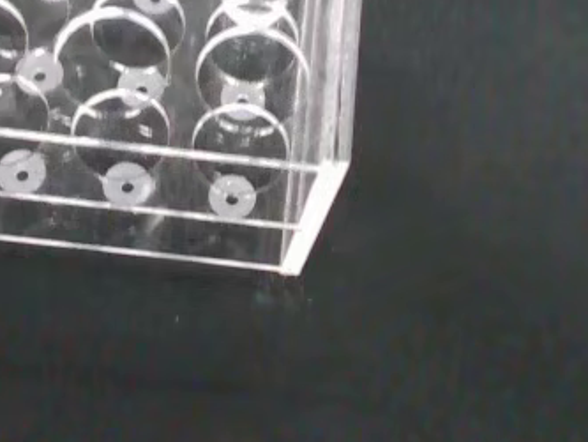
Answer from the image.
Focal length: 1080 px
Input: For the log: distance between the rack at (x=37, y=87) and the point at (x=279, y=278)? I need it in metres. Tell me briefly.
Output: About 0.072 m.
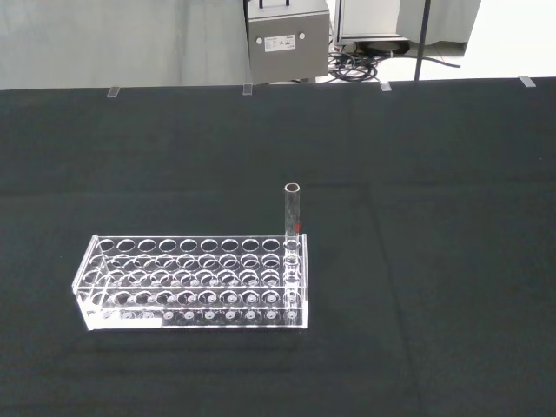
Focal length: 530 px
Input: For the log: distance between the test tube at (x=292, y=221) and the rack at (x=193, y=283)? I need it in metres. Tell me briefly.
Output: About 0.155 m.
